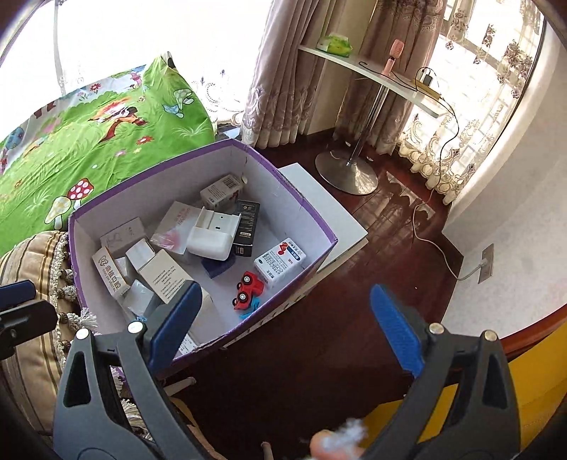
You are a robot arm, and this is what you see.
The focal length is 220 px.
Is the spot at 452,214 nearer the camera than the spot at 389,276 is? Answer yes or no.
no

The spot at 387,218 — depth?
119.8 centimetres

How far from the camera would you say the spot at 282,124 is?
111.9 centimetres

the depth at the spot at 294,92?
104.2 centimetres

